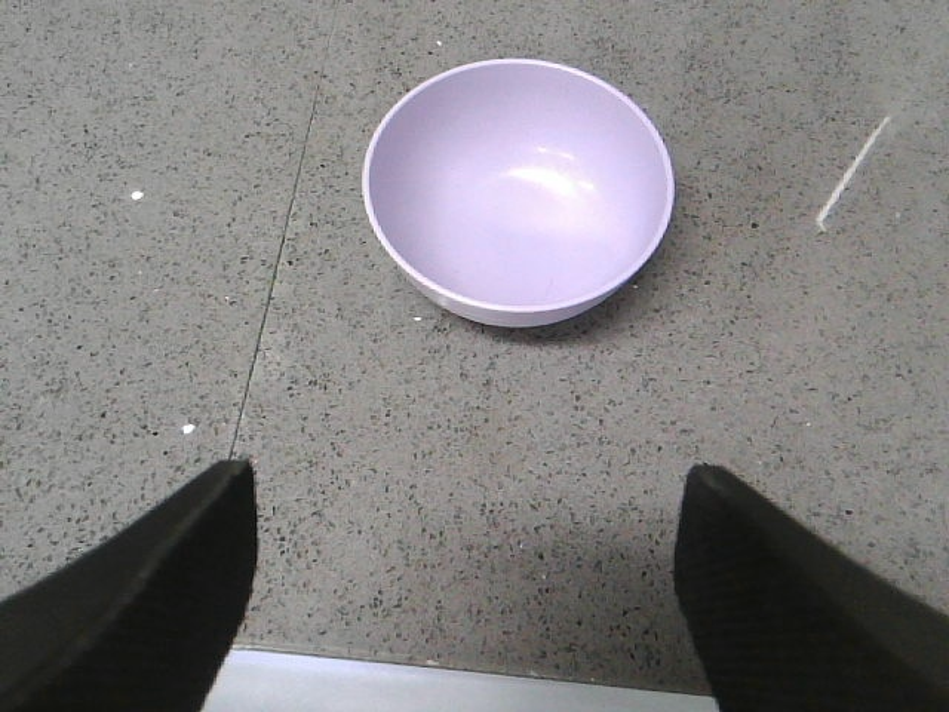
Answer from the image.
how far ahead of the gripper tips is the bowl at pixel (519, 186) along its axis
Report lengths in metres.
0.26

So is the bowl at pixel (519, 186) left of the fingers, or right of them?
right

